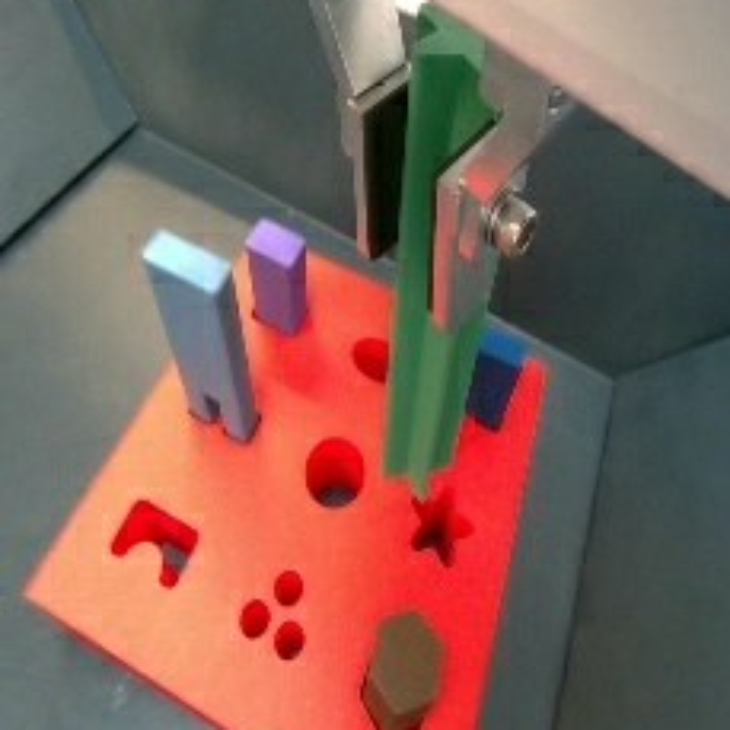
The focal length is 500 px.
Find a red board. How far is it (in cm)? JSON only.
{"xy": [192, 543], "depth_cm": 29.0}
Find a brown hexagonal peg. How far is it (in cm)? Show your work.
Location: (400, 680)
Opposite edges: (368, 672), (438, 672)
Size in pixels = 438 - 368 = 70 px
True size: about 2.9 cm
Depth = focal length * true size / size in pixels = 500 * 2.9 / 70 = 20.7 cm
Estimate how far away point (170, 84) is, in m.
0.459
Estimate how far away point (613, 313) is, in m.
0.390
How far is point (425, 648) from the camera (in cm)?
21.0
